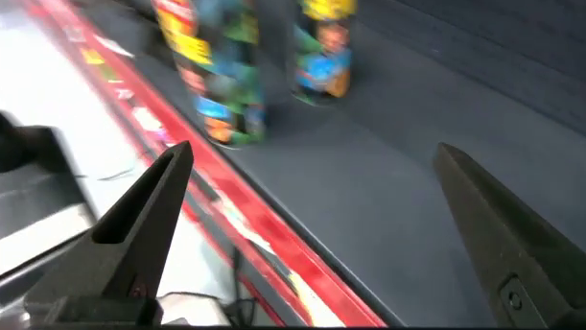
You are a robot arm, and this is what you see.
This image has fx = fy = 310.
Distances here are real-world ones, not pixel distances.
> need distance the spot at <505, 35> to the spot at <136, 24>
50.2 centimetres
> Looking at this photo, what's the depth of the spot at <505, 35>?
34.0 centimetres
> How far from the spot at <223, 5> is the spot at <400, 302>?
25.3 centimetres
> How far is the spot at <157, 44> to the spot at <473, 73>?
42.7 centimetres
> Nearer to camera: the spot at <400, 302>, or the spot at <157, 44>?
the spot at <400, 302>
> What's the distance to the spot at <473, 73> from the camera position?
38.8 centimetres
> How far does the camera sit from the spot at <136, 24>?
48.8 centimetres
> Checking: how far is the spot at <223, 5> from my camera right now?
21.2 centimetres
